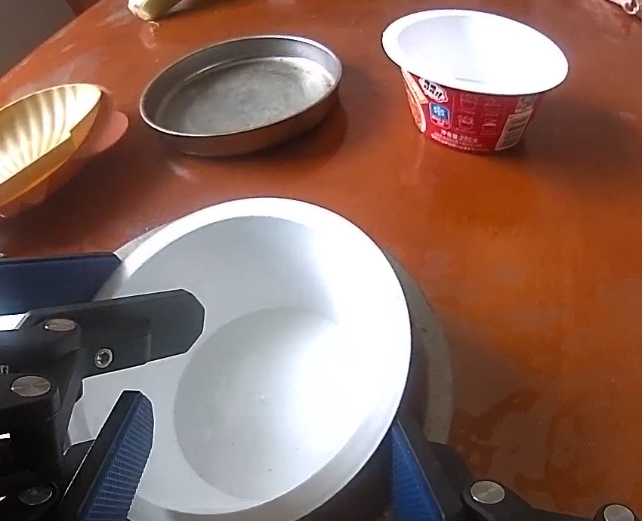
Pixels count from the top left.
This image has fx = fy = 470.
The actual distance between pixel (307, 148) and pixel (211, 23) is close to 248 mm.
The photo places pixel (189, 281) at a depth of 156 mm.
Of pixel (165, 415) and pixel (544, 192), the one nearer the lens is pixel (165, 415).
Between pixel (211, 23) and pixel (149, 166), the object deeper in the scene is pixel (211, 23).
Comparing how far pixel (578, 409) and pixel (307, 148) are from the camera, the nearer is pixel (578, 409).
